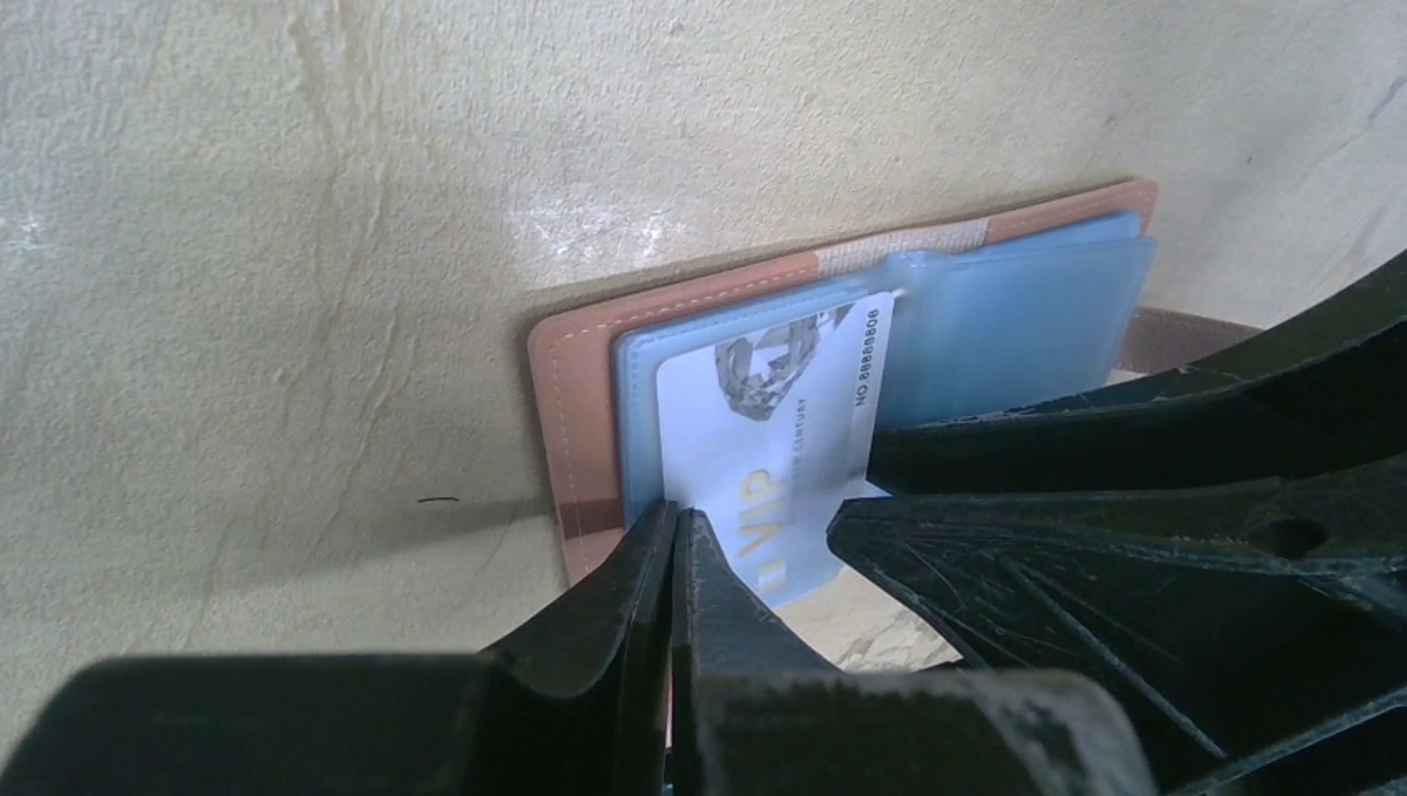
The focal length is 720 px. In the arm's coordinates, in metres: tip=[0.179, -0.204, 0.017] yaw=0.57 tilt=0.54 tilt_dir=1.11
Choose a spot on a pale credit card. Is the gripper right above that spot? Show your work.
Pale credit card: pixel (769, 397)
Where the gripper would land: (652, 486)
Gap right in the image ≈ 0.023 m
Gap up in the image ≈ 0.022 m
Image right, in the arm's axes = (cos(yaw), sin(yaw)) = (cos(0.57), sin(0.57)) = (0.842, 0.540)
Image up, in the arm's axes = (-sin(yaw), cos(yaw)) = (-0.540, 0.842)
Move = gap right × image right + gap up × image up = 0.023 × (0.842, 0.540) + 0.022 × (-0.540, 0.842) = (0.007, 0.031) m
Target = tip + move = (0.179, -0.204) + (0.007, 0.031) = (0.186, -0.173) m
Length of the move = √(0.007² + 0.031²) = 0.032 m
Lined up (within 0.02 m)? 0.032 ≥ 0.02, so no
